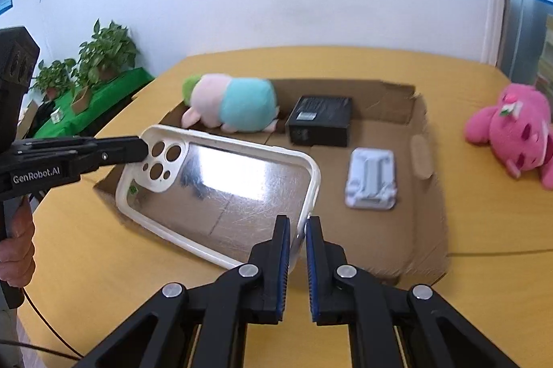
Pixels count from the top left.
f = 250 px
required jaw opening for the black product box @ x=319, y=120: 10.2 cm
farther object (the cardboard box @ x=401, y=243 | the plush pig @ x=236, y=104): the plush pig
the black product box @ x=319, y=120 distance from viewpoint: 39.0 cm
